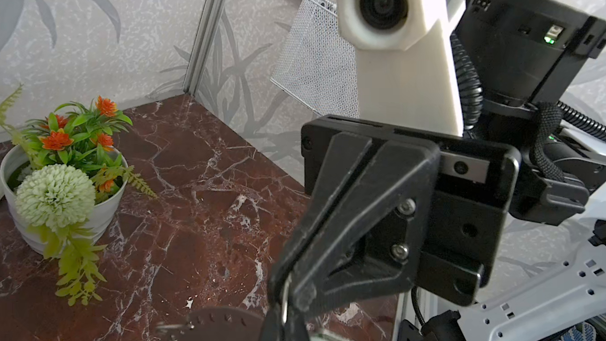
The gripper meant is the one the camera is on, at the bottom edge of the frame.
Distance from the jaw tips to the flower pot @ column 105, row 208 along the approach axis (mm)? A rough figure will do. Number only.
251
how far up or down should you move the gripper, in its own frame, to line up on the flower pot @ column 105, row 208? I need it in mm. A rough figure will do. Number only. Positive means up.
-139
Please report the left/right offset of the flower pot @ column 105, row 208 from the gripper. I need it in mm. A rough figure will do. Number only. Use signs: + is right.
-221
